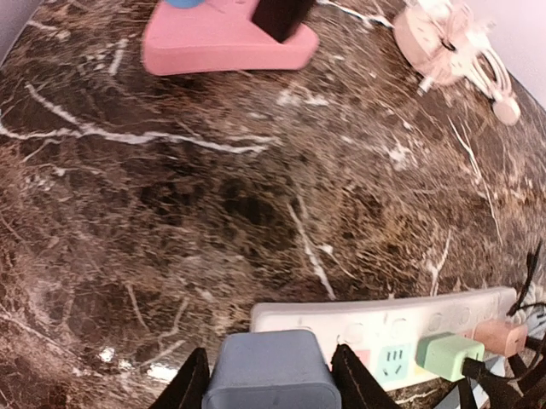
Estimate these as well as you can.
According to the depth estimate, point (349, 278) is 23 cm from the camera.
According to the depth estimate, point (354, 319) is 19 cm from the camera.
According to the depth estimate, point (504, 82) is 30 cm from the camera.
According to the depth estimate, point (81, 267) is 19 cm from the camera.
